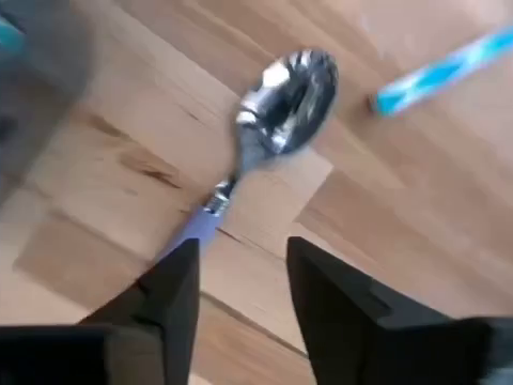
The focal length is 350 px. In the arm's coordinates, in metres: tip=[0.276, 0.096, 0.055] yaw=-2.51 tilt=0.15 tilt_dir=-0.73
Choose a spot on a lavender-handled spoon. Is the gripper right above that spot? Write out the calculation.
Lavender-handled spoon: pixel (276, 96)
Where the gripper would land: (238, 204)
Error right in the image ≈ 0.016 m
Error up in the image ≈ 0.052 m
Image right, in the arm's axes = (cos(yaw), sin(yaw)) = (cos(-2.51), sin(-2.51)) = (-0.807, -0.590)
Image up, in the arm's axes = (-sin(yaw), cos(yaw)) = (0.590, -0.807)
Move = error right · image right + error up · image up = 0.016 · (-0.807, -0.590) + 0.052 · (0.590, -0.807) = (0.018, -0.051) m
Target = tip + move = (0.276, 0.096) + (0.018, -0.051) = (0.294, 0.045) m
Length of the move = √(0.018² + (-0.051)²) = 0.054 m
Lined up (within 0.02 m)? 0.054 ≥ 0.02, so no
